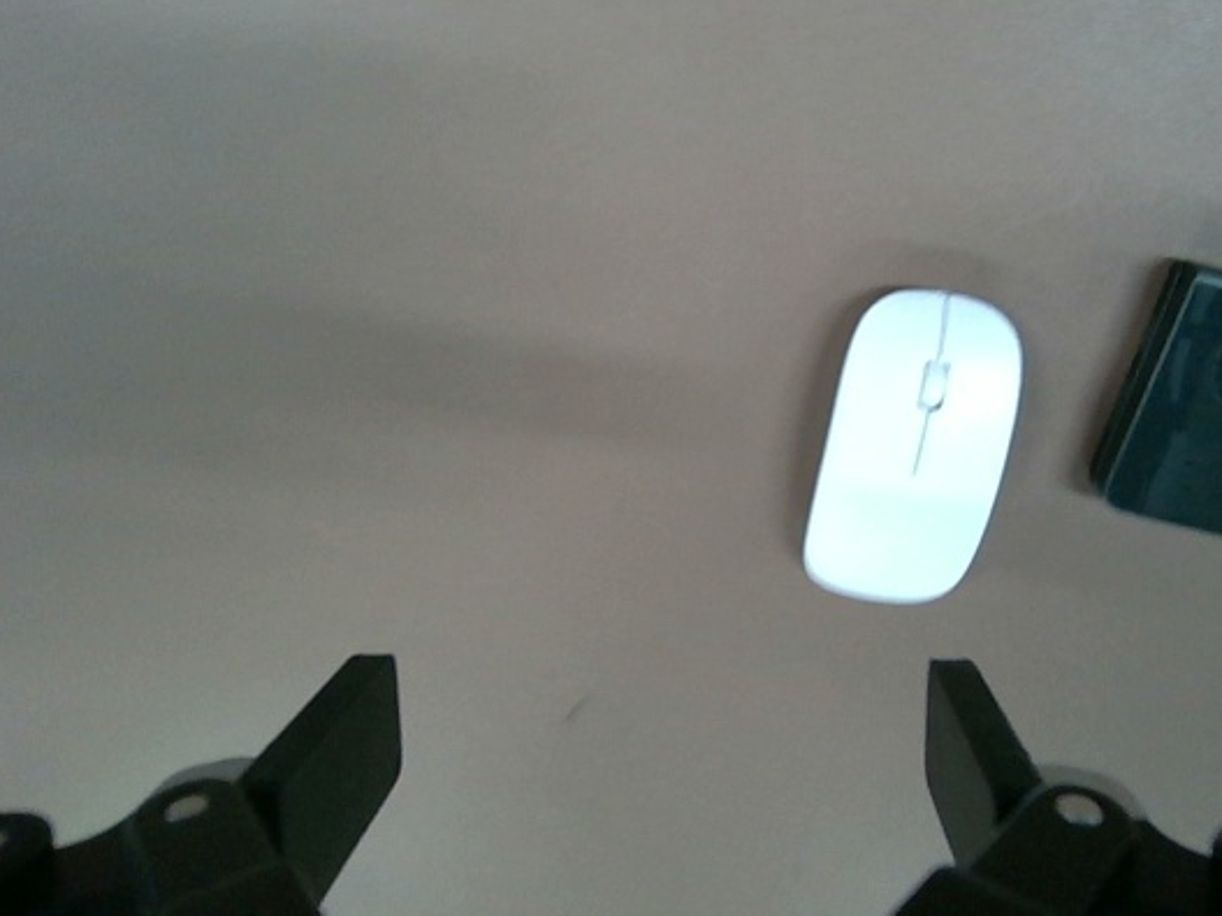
Q: Could you tell me whether the mouse near (926,406) would fit into a gap 1 inch wide? Yes or no?
A: No
Q: What is the maximum extent of the mouse near (926,406)?
A: 4.3 inches
